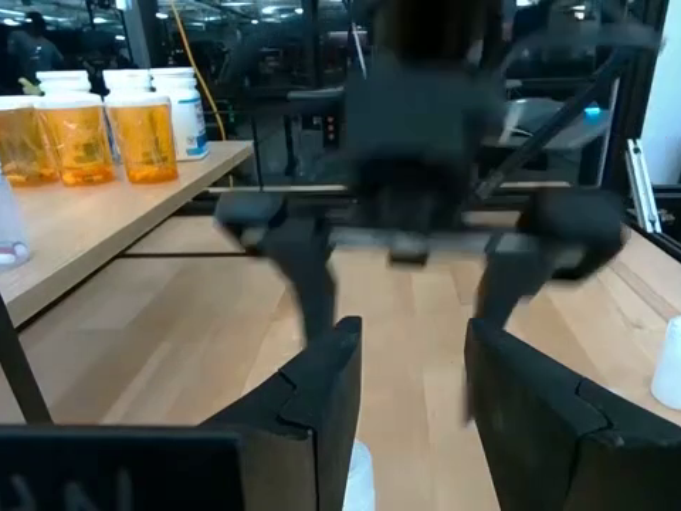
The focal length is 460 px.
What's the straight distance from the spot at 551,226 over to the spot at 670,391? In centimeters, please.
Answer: Approximately 21.2 cm
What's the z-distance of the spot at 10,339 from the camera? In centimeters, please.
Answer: Approximately 19.3 cm
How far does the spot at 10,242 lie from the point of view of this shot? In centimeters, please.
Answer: Approximately 25.2 cm
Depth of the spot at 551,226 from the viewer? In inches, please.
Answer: Approximately 7.5 in
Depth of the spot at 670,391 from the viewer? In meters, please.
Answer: Approximately 0.305 m
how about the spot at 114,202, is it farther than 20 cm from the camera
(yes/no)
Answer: Yes
